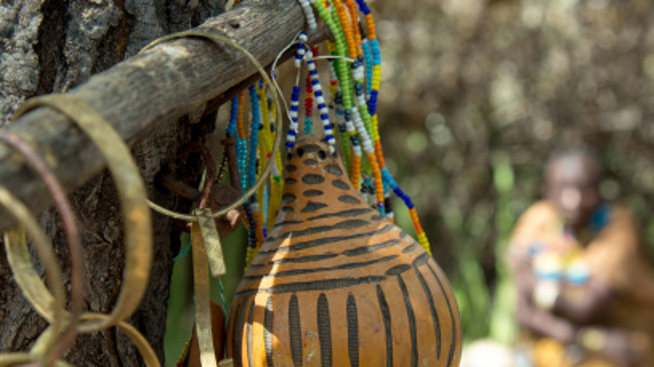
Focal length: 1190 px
* **which nearer the hanging calabash gourd at column 342, row 314 vs the brass ring at column 21, row 252:** the brass ring
* **longest side of the brass bracelet at column 127, row 202:** 75 millimetres
* **camera-to-brass bracelet at column 127, row 202 distance:** 421 millimetres
